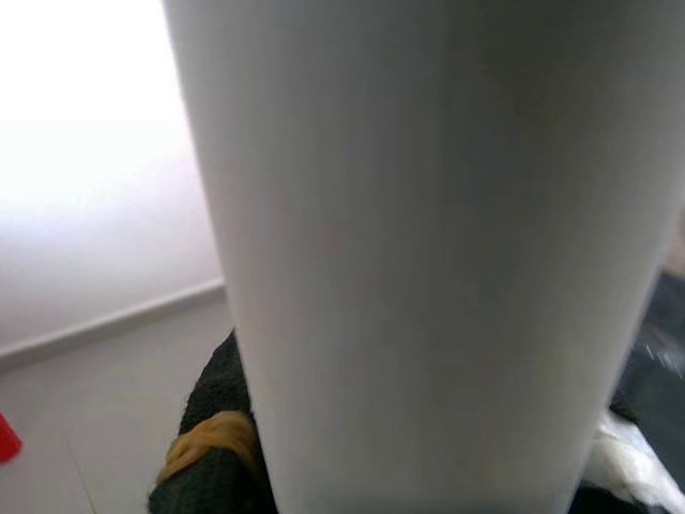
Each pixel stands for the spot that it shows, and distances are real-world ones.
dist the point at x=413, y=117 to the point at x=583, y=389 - 4.6 centimeters
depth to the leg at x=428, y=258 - 5.2 centimeters
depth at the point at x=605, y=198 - 5.0 centimeters
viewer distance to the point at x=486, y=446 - 6.2 centimeters
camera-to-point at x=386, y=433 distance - 6.2 centimeters
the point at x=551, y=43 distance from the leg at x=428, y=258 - 2.7 centimeters
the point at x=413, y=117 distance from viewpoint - 4.8 centimeters
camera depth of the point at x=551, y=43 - 4.6 centimeters
